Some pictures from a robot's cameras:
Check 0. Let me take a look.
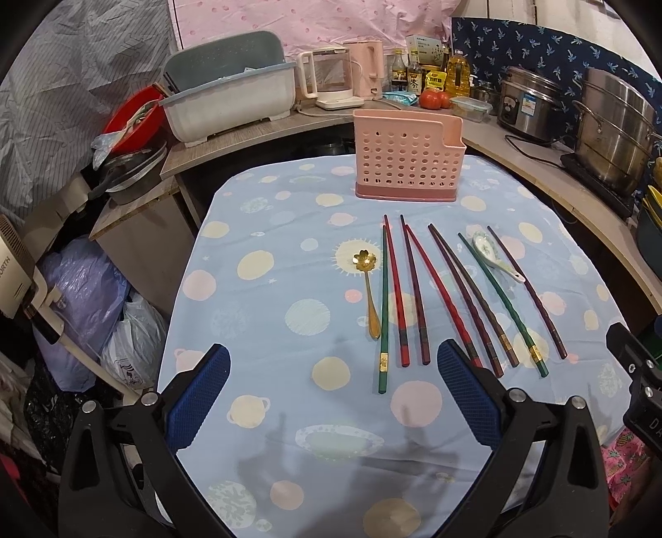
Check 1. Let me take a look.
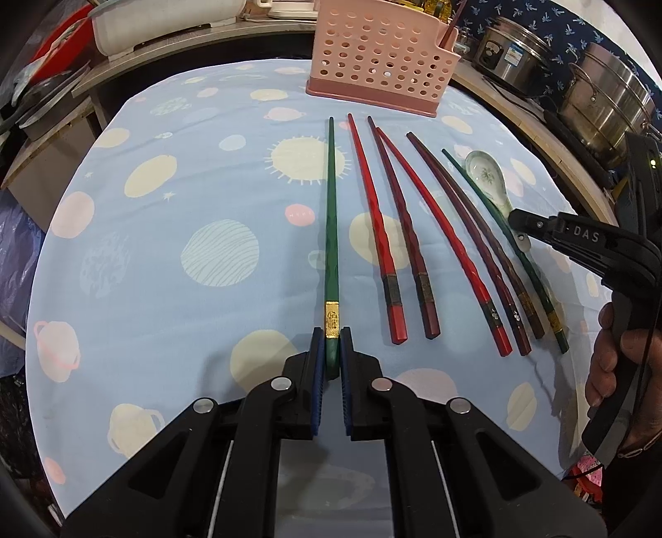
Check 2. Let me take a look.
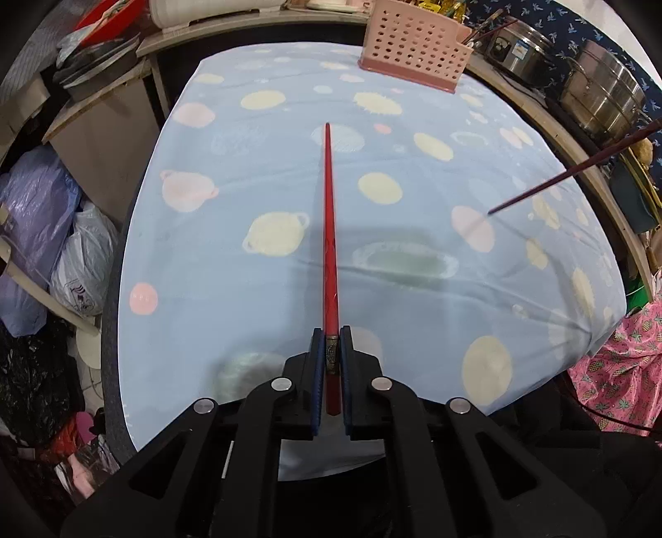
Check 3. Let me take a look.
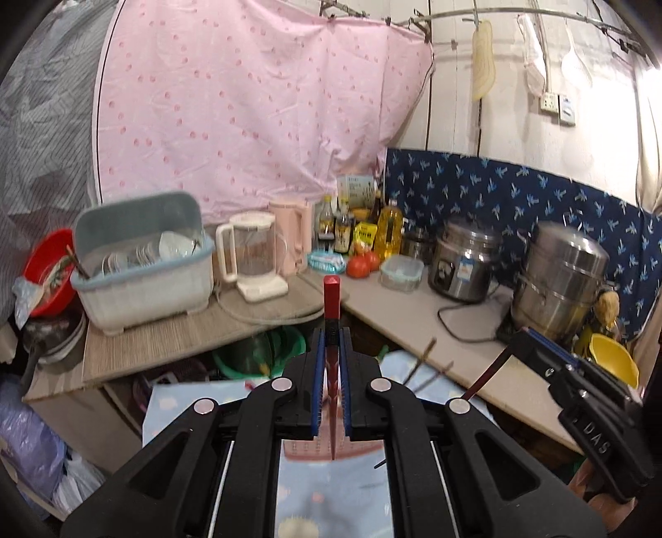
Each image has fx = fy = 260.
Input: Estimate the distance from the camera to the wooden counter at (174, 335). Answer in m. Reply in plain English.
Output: The wooden counter at (174, 335) sits 0.535 m from the camera.
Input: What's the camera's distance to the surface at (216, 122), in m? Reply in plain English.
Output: From where the picture was taken, the surface at (216, 122) is about 0.672 m away.
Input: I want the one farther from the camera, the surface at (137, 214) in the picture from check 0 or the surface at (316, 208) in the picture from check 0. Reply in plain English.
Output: Between the surface at (137, 214) in the picture from check 0 and the surface at (316, 208) in the picture from check 0, the more distant from the lens is the surface at (137, 214) in the picture from check 0.
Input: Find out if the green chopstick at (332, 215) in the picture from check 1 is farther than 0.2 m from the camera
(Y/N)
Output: N
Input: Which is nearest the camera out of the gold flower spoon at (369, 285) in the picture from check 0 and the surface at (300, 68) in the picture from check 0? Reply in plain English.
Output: Of the surface at (300, 68) in the picture from check 0 and the gold flower spoon at (369, 285) in the picture from check 0, the one nearer the lens is the gold flower spoon at (369, 285) in the picture from check 0.
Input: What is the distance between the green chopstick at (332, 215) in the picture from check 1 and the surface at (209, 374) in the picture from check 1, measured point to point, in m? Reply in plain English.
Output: The green chopstick at (332, 215) in the picture from check 1 and the surface at (209, 374) in the picture from check 1 sit about 0.122 m from each other.
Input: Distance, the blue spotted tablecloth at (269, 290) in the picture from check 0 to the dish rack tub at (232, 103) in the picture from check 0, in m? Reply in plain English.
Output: From the blue spotted tablecloth at (269, 290) in the picture from check 0 to the dish rack tub at (232, 103) in the picture from check 0 it is 0.586 m.
